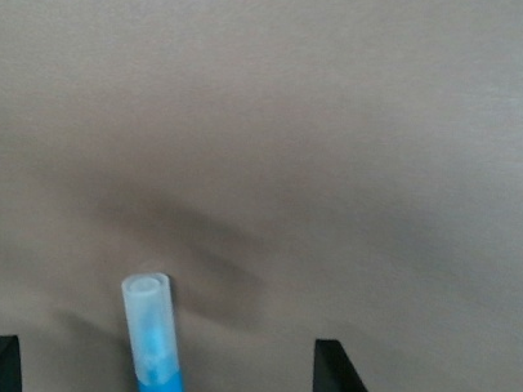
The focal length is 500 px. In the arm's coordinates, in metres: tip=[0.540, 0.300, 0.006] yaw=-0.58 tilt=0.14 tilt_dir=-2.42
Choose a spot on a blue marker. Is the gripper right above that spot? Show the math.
Blue marker: at (146, 293)
Going straight down, the gripper lands at: (174, 341)
Offset right in the picture: about -0.008 m
Offset up in the picture: about 0.018 m
Picture right, in the arm's axes = (cos(yaw), sin(yaw)) = (cos(-0.58), sin(-0.58)) = (0.836, -0.548)
Picture up, in the arm's axes = (-sin(yaw), cos(yaw)) = (0.548, 0.836)
Move = offset right * picture right + offset up * picture up = -0.008 * (0.836, -0.548) + 0.018 * (0.548, 0.836) = (0.003, 0.019) m
New position = tip + move = (0.540, 0.300) + (0.003, 0.019) = (0.543, 0.319) m
Distance to move = sqrt(0.003^2 + 0.019^2) = 0.019 m
Lined up (within 0.02 m)? 0.019 < 0.02, so yes
